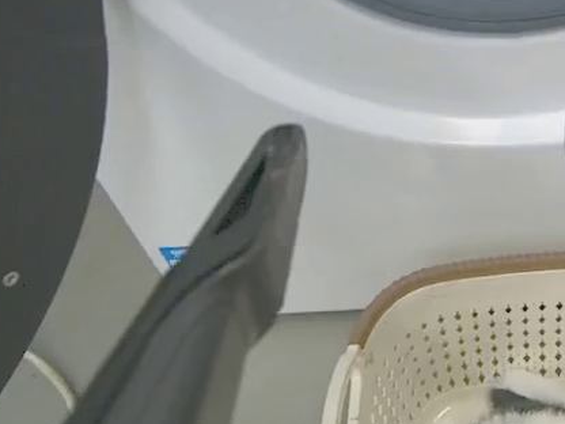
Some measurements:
<question>Find which of the point at (68,181) and the point at (133,165) lies farther from the camera.</question>
<answer>The point at (133,165).</answer>
<question>I want to know how far the point at (15,4) is from the point at (50,159). [centimetres]</question>
<answer>7.8 centimeters.</answer>
<question>how far away is the point at (3,200) from the camera in this shot
[centimetres]</question>
<answer>33.7 centimeters.</answer>
<question>How far is the point at (50,159) from where the picture was taken, in centimetres?</question>
<answer>35.0 centimeters.</answer>
